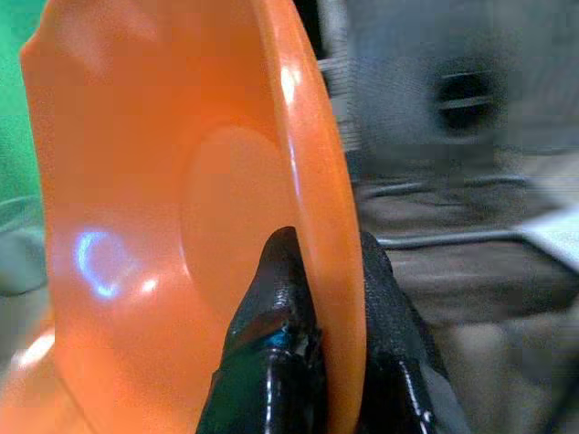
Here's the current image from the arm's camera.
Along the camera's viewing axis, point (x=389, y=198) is 863 mm out.
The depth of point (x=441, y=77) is 591 mm.
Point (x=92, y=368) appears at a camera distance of 187 mm.
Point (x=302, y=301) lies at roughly 61 mm from the camera.
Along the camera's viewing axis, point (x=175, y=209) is 176 mm out.
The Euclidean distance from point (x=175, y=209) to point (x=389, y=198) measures 746 mm.
